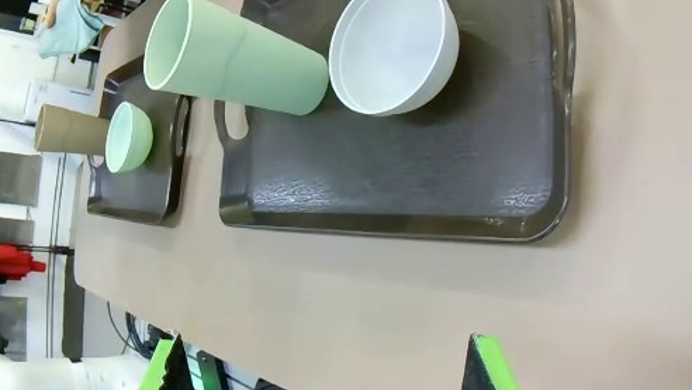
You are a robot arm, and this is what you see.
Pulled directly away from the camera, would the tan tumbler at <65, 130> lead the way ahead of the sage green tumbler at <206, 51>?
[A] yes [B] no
A
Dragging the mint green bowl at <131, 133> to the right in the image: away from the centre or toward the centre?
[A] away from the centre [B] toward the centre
B
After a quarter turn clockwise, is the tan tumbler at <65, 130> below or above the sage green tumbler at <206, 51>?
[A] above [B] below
A
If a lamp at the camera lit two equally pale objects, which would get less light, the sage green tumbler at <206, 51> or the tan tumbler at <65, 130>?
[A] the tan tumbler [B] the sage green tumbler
A
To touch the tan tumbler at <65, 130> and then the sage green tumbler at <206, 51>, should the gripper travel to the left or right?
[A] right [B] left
A
